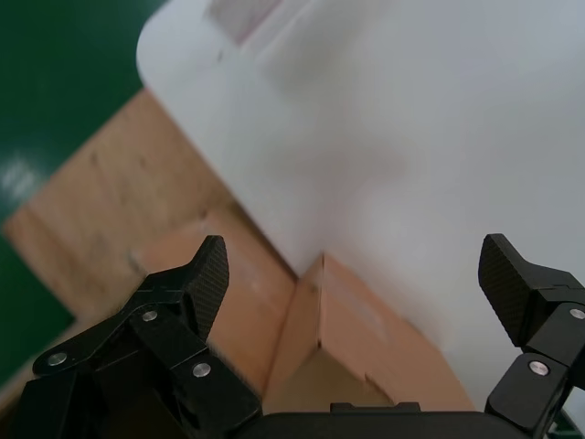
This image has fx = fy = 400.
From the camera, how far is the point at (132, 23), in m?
I'd estimate 1.135 metres.

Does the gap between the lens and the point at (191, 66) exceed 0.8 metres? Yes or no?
no

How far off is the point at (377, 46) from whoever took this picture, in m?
About 0.440 metres from the camera.

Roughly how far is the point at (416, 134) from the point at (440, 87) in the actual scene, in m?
I'd say 0.058 metres.

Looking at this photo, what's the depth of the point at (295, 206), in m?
Its depth is about 0.481 metres.

